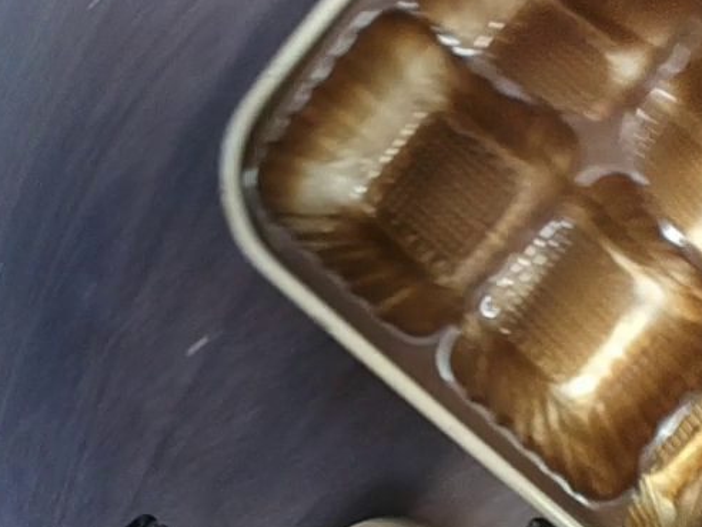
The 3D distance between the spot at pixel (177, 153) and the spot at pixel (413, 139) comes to 7 centimeters.
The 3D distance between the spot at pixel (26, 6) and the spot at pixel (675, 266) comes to 26 centimeters.
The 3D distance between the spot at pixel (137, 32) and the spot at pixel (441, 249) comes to 13 centimeters.
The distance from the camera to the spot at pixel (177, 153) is 14 centimeters.
